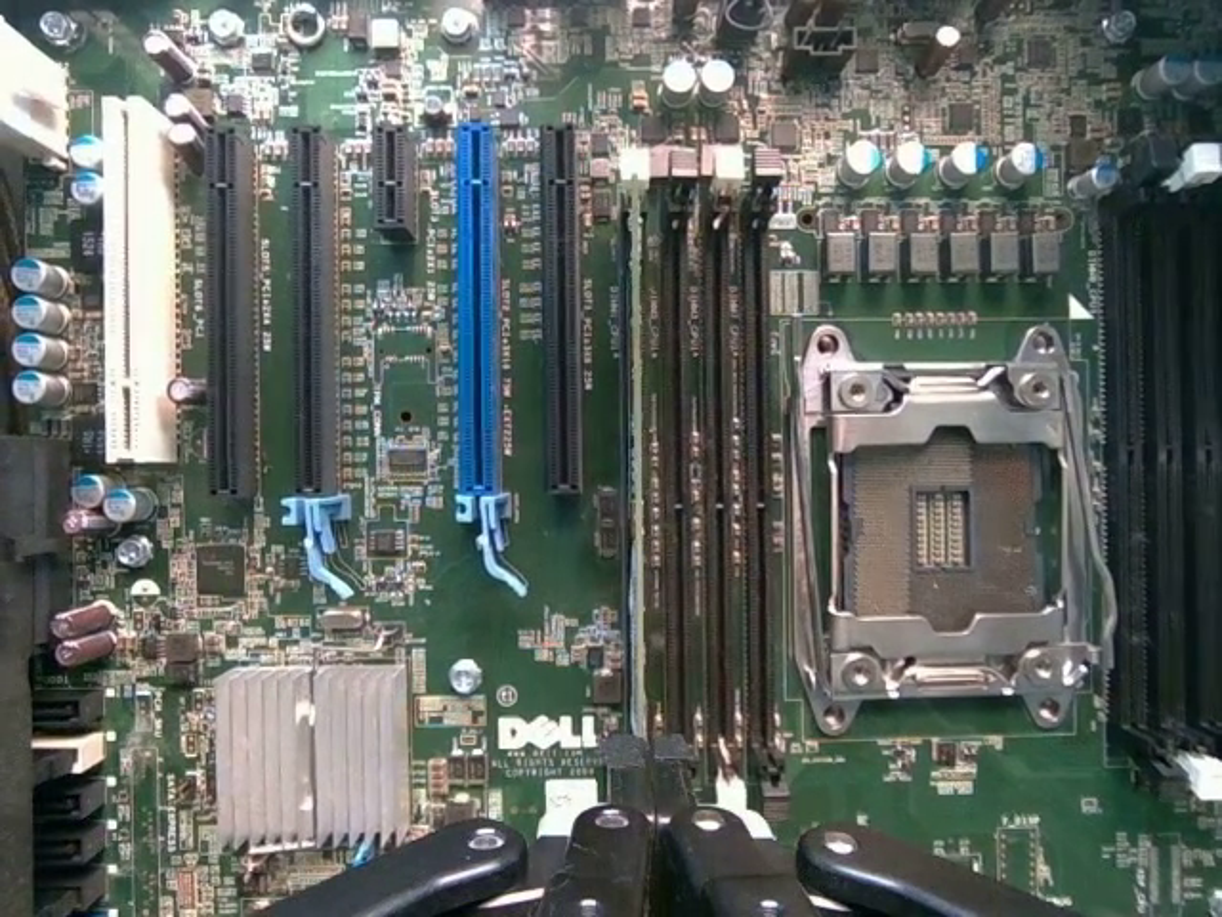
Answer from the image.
Suppose the silver heatsink located at (312, 740) was accidentally set down in the CPU socket located at (948, 554)'s spot. To return it, should it go right or left in this view?
left
If the silver heatsink located at (312, 740) were slid straight toward the CPU socket located at (948, 554), would it move right or left across the image?
right
